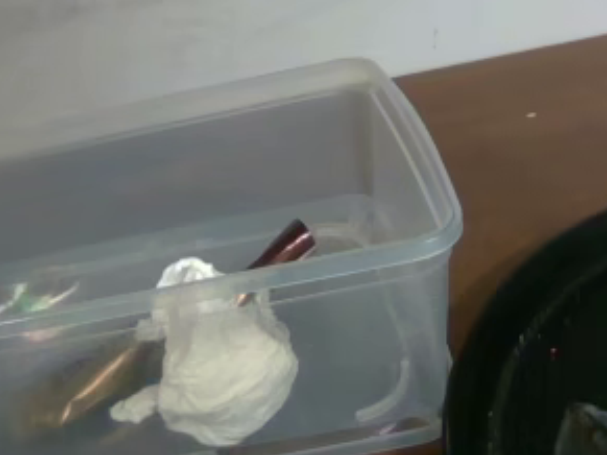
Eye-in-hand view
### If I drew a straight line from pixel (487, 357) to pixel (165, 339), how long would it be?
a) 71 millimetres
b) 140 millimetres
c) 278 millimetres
b)

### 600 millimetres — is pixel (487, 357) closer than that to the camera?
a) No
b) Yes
b)

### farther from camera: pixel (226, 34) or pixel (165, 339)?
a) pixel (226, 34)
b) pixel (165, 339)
a)

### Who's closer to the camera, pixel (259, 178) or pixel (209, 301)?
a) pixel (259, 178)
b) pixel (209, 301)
b)

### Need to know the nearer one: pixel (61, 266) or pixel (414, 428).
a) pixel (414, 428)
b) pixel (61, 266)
a)

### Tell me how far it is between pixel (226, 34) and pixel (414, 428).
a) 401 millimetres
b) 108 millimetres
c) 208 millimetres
a)

